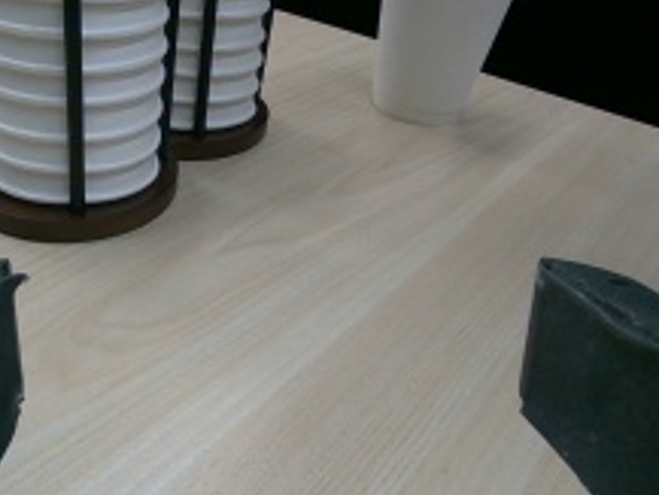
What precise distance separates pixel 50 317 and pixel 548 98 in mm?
426

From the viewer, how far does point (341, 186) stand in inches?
14.28

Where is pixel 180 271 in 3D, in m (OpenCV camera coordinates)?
(-0.063, 0.010, 0.275)

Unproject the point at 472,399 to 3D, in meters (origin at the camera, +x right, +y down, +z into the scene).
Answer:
(0.050, 0.054, 0.247)

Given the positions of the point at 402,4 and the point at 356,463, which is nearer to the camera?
the point at 356,463

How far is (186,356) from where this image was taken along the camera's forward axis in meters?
0.234

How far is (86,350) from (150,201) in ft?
0.298

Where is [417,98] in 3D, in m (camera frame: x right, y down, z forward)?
(0.055, -0.097, 0.442)

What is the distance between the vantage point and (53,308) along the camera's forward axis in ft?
0.788

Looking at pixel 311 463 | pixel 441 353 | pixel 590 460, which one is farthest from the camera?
pixel 441 353

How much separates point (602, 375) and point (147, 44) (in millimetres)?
229

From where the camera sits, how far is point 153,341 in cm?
23.7

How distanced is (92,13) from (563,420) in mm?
214

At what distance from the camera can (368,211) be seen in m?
0.347

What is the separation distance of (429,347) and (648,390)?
0.186 meters

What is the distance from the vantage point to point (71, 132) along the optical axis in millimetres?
252

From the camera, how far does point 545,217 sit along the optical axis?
14.66 inches

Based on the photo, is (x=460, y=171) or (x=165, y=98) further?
(x=460, y=171)

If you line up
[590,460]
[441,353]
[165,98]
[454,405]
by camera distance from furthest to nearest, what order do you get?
[165,98], [441,353], [454,405], [590,460]

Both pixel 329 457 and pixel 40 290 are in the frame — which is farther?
pixel 40 290

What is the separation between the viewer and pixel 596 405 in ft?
0.296

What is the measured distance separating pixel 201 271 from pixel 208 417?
8.0 centimetres

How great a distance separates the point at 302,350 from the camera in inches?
9.84
